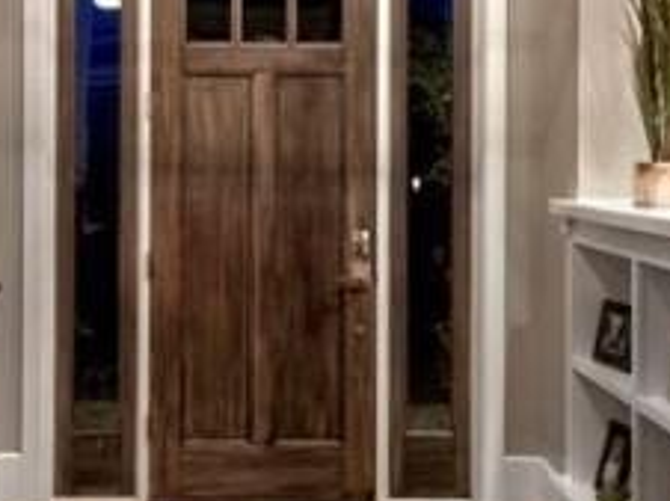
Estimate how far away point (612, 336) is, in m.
4.441
